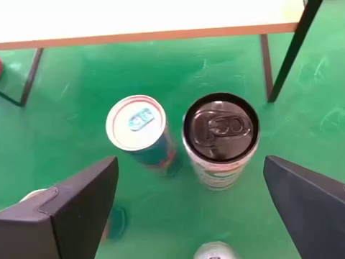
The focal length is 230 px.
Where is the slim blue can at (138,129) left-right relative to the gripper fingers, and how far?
Left 4.2 centimeters.
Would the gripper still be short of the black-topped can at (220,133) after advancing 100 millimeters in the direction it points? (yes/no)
No.
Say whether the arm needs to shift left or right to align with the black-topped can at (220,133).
Right.
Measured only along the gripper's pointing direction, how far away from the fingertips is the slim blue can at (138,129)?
Approx. 9.1 centimeters.
